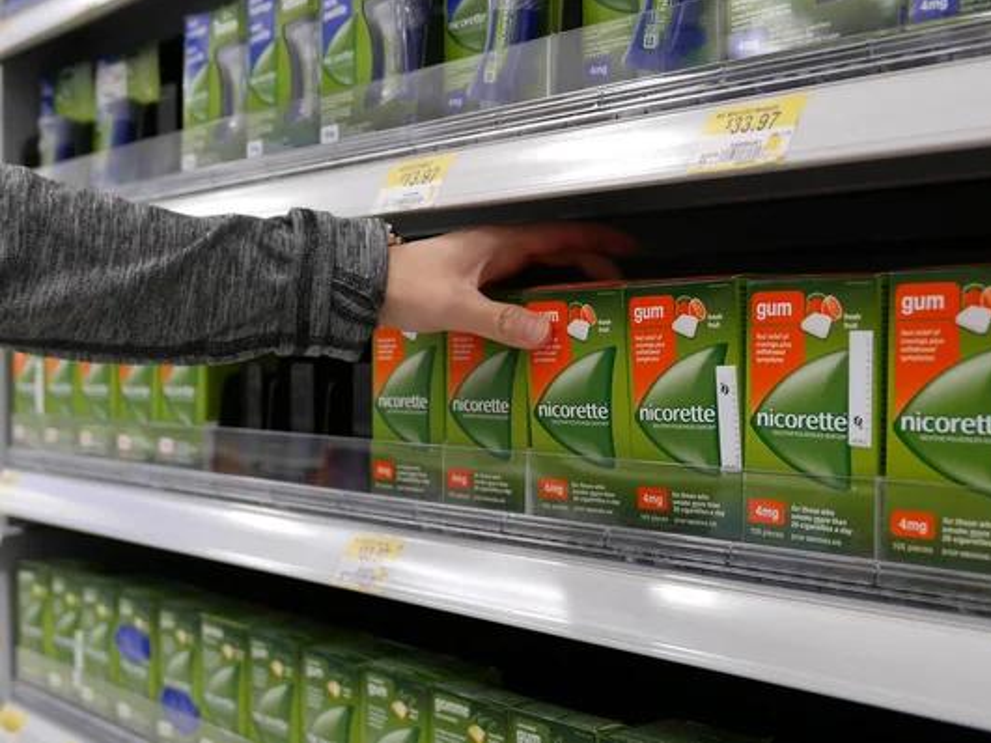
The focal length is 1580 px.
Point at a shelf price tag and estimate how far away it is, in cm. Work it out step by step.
Position in the image: (749, 135)
Endpoints: (689, 170), (807, 99)
Span in pixels = sqrt((807 - 689)^2 + (170 - 99)^2) = 138 px
Real span: about 5.8 cm
Depth = focal length * real span / span in pixels = 1580 * 5.8 / 138 = 66.4 cm
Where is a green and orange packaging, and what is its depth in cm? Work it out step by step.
Position in the image: (969, 420)
Endpoints: (965, 570), (977, 267)
Span in pixels = sqrt((977 - 965)^2 + (570 - 267)^2) = 303 px
Real span: about 12.2 cm
Depth = focal length * real span / span in pixels = 1580 * 12.2 / 303 = 63.6 cm
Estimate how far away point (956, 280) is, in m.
0.643
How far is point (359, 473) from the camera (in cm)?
88.2
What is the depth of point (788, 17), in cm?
67.5
